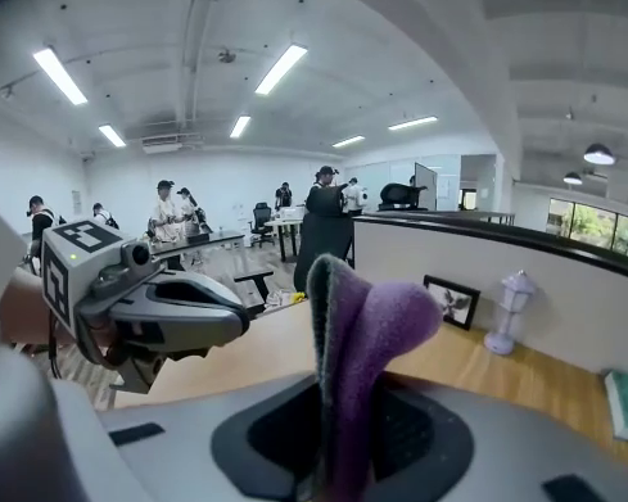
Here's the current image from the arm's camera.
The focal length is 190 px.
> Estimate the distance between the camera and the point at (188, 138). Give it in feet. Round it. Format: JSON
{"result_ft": 14}
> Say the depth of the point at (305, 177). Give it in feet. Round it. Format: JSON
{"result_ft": 19}
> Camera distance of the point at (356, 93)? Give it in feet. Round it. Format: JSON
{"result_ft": 11}
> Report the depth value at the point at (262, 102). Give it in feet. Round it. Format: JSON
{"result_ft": 12}
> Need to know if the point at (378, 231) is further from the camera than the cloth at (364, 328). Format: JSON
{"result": true}
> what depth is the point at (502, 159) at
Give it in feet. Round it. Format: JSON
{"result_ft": 9}
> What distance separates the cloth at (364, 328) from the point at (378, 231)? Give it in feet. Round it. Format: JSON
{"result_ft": 2}
